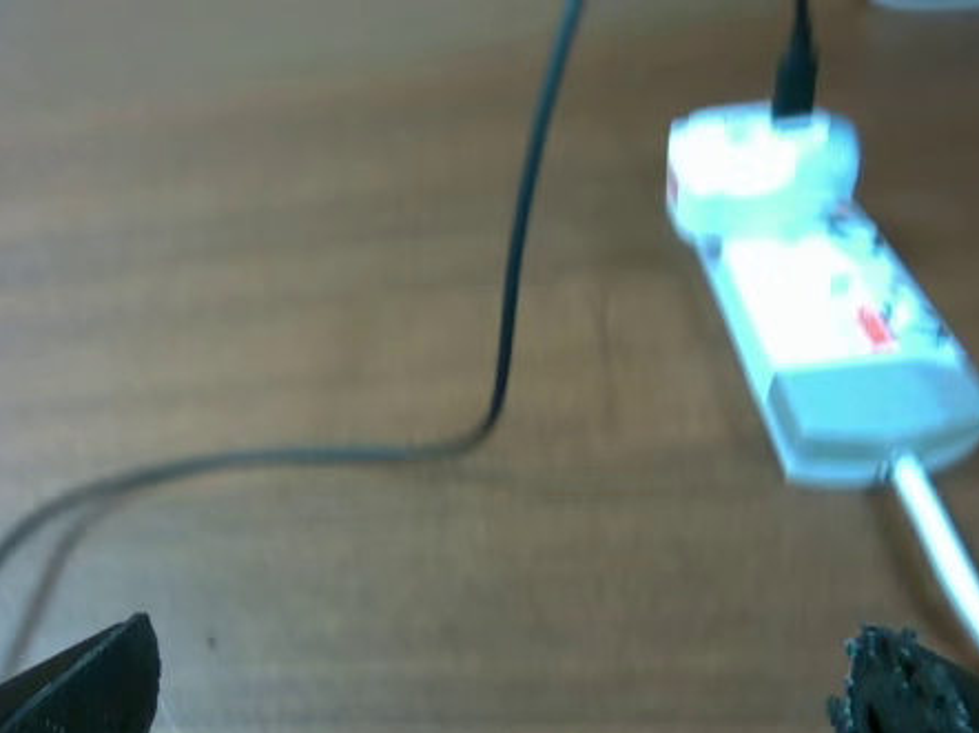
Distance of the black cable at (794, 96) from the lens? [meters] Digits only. 0.27
